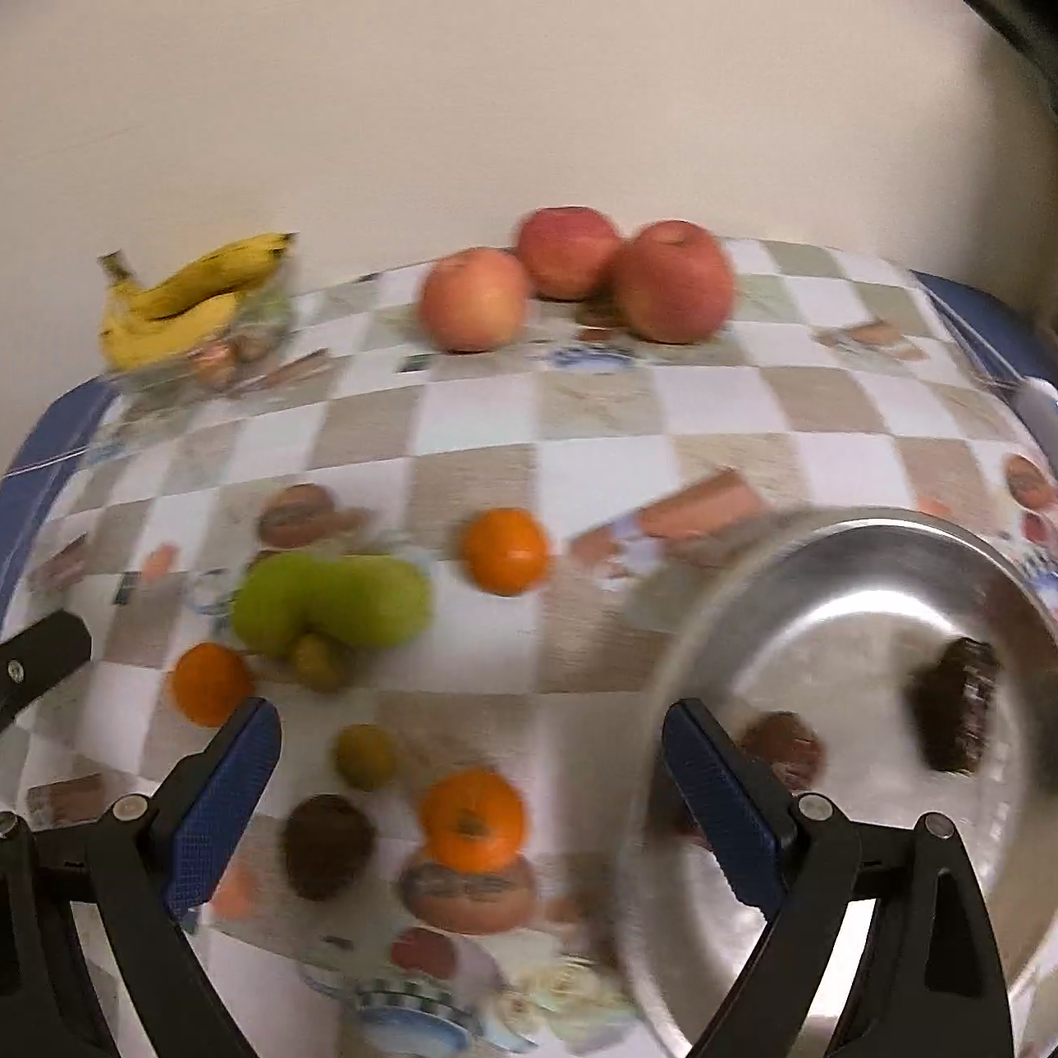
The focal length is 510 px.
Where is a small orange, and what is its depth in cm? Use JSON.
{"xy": [504, 546], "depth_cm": 19.3}
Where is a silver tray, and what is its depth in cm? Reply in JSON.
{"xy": [819, 624], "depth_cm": 17.0}
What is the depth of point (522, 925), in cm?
14.5
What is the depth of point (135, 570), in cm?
28.2
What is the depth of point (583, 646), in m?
0.196
